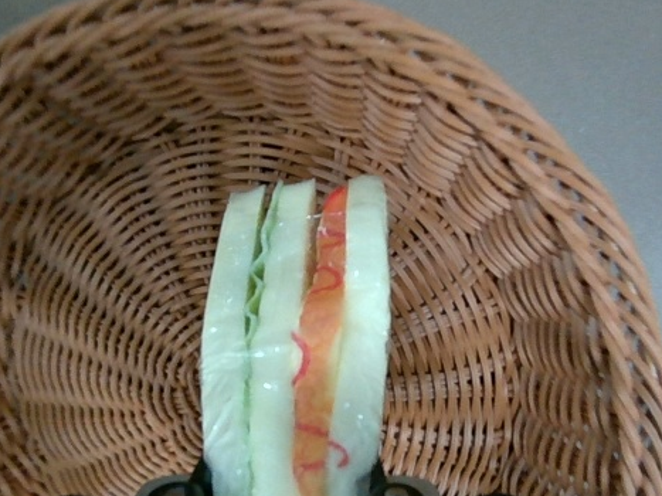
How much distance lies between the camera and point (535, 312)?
7.40 inches

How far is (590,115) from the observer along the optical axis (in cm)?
20.5

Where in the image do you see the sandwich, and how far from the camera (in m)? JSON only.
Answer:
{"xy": [296, 380], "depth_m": 0.135}

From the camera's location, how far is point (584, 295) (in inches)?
6.42

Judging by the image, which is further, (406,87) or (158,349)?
(158,349)

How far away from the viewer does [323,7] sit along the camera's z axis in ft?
0.535

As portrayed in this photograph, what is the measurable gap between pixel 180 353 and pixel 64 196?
0.081 m

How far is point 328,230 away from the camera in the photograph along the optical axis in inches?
6.14

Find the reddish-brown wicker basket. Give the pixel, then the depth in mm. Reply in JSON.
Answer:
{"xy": [53, 281], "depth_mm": 231}

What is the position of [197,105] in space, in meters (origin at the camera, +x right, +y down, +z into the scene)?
(-0.050, -0.053, 0.209)

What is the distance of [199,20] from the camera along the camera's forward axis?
0.168 metres

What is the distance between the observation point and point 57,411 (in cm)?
24.0

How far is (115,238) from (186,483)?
12.9 cm

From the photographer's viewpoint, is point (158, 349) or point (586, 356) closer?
point (586, 356)

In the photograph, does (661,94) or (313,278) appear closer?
(313,278)

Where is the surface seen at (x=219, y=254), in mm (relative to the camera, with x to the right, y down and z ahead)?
(-32, 2, 157)

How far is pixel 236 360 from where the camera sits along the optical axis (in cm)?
13.9

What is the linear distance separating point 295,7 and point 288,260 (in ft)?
0.246

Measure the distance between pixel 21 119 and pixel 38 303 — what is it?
0.267 ft
